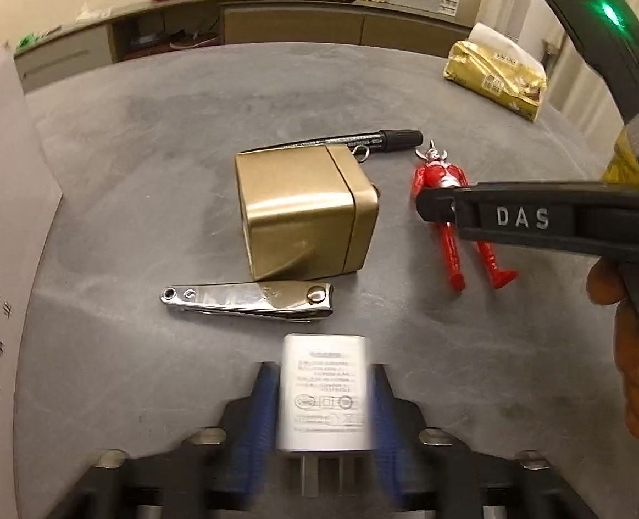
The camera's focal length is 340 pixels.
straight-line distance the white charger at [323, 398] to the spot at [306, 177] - 8.3 cm.
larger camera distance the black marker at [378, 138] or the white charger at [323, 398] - The black marker.
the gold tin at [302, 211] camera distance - 12.3 cm.
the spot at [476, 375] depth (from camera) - 13.3 cm.
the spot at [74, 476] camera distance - 8.8 cm.
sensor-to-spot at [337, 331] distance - 14.3 cm.
